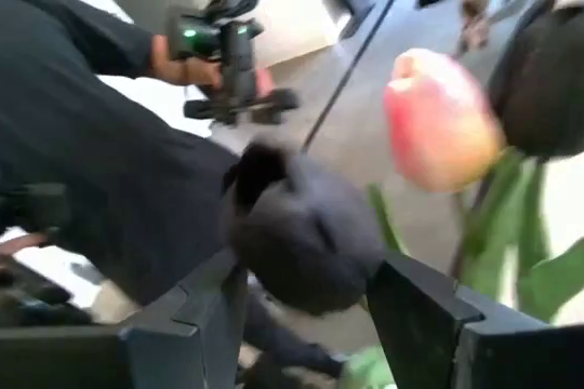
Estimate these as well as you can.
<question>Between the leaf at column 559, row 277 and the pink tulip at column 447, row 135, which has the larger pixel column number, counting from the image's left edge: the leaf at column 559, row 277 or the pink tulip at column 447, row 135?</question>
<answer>The leaf.</answer>
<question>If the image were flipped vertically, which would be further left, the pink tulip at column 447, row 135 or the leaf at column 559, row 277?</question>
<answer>The pink tulip.</answer>
